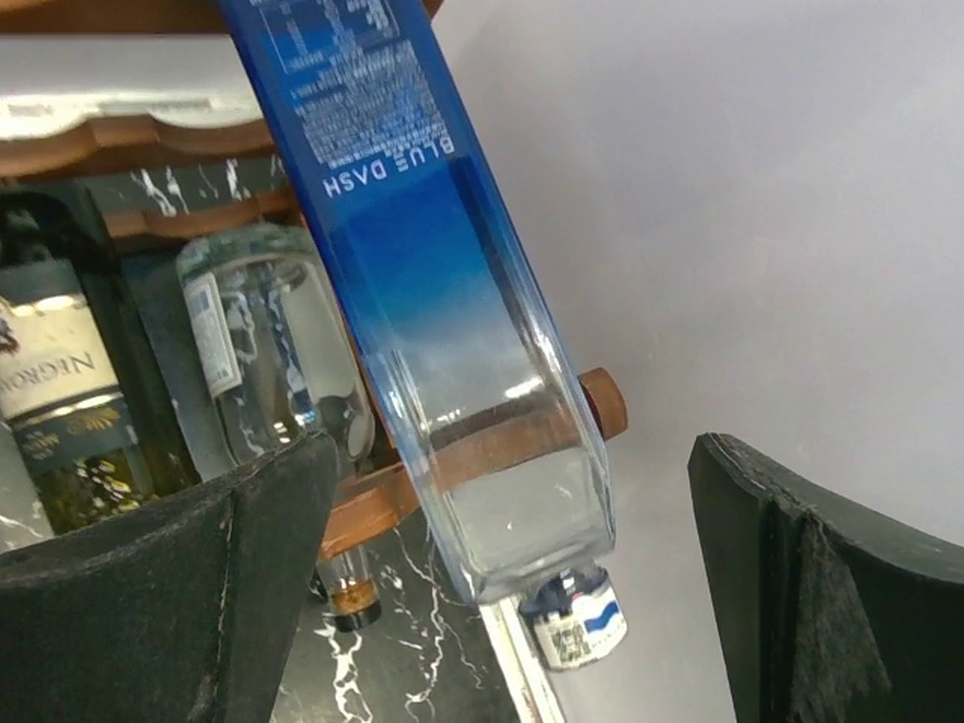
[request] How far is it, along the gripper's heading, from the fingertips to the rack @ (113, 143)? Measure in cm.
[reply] Something like 19.3 cm.
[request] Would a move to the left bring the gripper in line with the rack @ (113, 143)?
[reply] yes
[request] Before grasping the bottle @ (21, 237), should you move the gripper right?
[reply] no
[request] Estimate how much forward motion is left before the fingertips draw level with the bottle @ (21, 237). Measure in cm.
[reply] Something like 18.1 cm.
